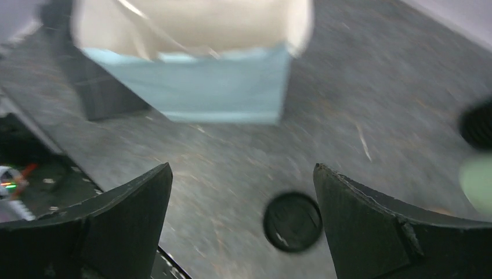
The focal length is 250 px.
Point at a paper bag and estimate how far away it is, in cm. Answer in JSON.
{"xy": [165, 39], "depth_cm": 33.4}
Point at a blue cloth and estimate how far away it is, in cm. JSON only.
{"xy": [226, 89], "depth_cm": 31.7}
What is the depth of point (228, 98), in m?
0.350
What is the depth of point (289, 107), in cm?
49.5
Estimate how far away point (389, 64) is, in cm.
50.4
